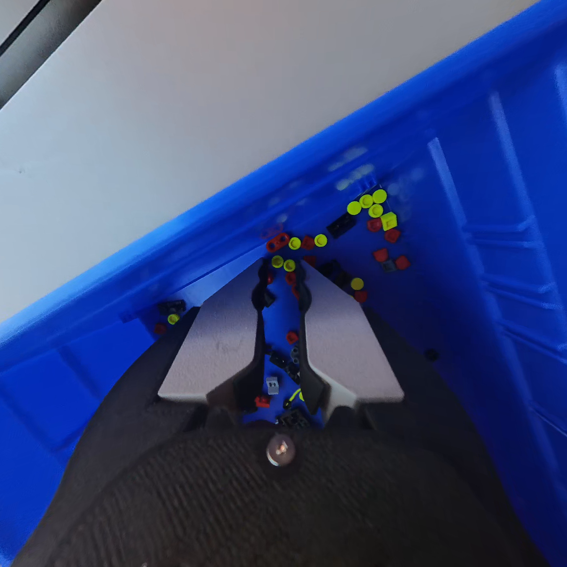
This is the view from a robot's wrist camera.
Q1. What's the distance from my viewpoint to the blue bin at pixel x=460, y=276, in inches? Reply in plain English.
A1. The camera sees the blue bin at pixel x=460, y=276 at a depth of 5 inches.

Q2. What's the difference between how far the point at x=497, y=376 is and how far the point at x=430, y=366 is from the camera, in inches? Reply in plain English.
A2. Subtracting the depth of the point at x=430, y=366 from that of the point at x=497, y=376 gives 2 inches.

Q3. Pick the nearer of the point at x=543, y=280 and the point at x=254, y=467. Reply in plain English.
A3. Of the point at x=543, y=280 and the point at x=254, y=467, the shallower in depth is the point at x=254, y=467.

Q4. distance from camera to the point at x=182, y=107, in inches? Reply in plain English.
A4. Judging by eye, the point at x=182, y=107 is 5 inches from the camera.

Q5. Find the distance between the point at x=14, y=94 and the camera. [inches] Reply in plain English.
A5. The z-distance from the camera to the point at x=14, y=94 is 6 inches.

